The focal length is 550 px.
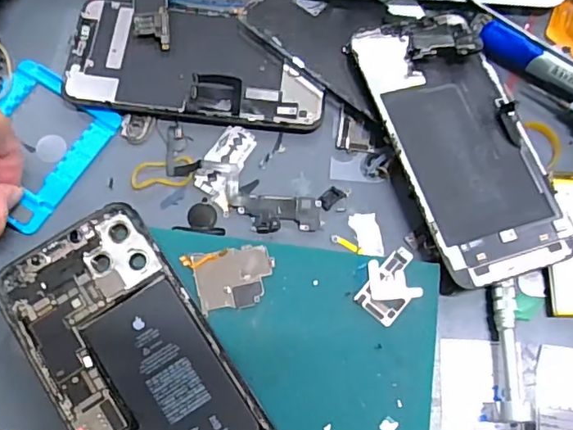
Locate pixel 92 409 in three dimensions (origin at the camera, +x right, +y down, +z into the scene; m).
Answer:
(-0.089, 0.089, 0.244)

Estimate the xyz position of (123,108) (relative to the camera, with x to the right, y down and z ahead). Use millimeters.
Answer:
(-91, -58, 314)

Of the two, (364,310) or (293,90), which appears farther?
(293,90)

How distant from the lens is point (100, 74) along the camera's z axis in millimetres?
319

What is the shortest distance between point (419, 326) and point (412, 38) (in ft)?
0.536

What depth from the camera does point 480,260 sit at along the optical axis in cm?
27.1

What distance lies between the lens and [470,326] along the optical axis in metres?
0.279

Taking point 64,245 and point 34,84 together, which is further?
point 34,84

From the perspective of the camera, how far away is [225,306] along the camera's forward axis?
0.265 metres

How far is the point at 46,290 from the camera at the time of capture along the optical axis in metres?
0.263

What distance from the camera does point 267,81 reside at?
1.048 feet

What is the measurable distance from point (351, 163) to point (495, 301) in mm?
105

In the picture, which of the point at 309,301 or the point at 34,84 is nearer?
the point at 309,301

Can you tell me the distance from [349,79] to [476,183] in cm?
9.1

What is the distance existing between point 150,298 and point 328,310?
0.281 ft

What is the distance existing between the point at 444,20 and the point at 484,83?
0.043 meters

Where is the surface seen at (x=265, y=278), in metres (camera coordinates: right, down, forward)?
(-0.010, 0.032, 0.268)

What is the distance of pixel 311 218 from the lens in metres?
0.295

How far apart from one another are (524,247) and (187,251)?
0.555 feet

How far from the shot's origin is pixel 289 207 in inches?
11.62

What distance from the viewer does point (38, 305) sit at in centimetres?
25.9
